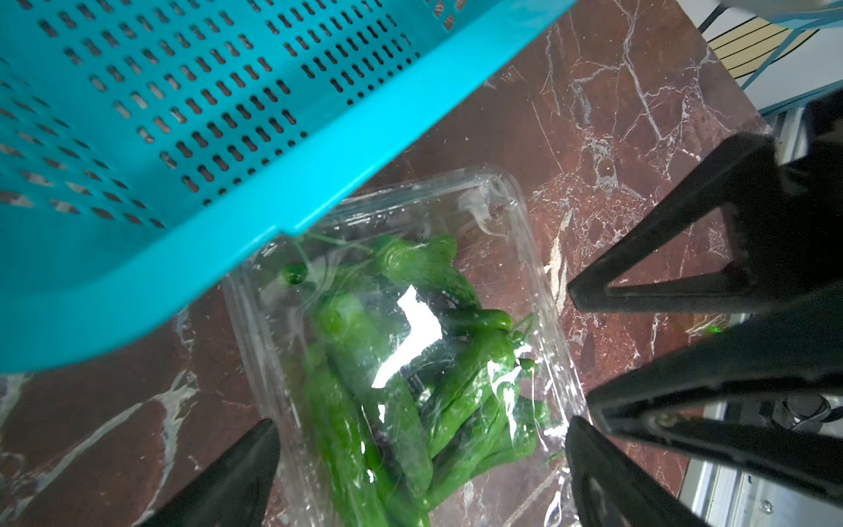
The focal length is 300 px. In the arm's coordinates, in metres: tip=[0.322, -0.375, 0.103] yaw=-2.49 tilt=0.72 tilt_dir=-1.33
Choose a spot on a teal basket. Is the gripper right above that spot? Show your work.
Teal basket: pixel (194, 121)
Going straight down, the gripper lands at: (373, 379)
Error right in the picture ≈ -0.101 m
Error up in the picture ≈ 0.130 m
Picture right, in the arm's axes = (cos(yaw), sin(yaw)) = (cos(-2.49), sin(-2.49)) = (-0.795, -0.606)
Picture up, in the arm's axes = (-sin(yaw), cos(yaw)) = (0.606, -0.795)
Move = error right × picture right + error up × picture up = -0.101 × (-0.795, -0.606) + 0.130 × (0.606, -0.795) = (0.159, -0.042) m
New position = tip + move = (0.322, -0.375) + (0.159, -0.042) = (0.481, -0.417) m
Distance to move = √(0.159² + (-0.042)²) = 0.164 m
Lined up (within 0.02 m)? 0.164 ≥ 0.02, so no
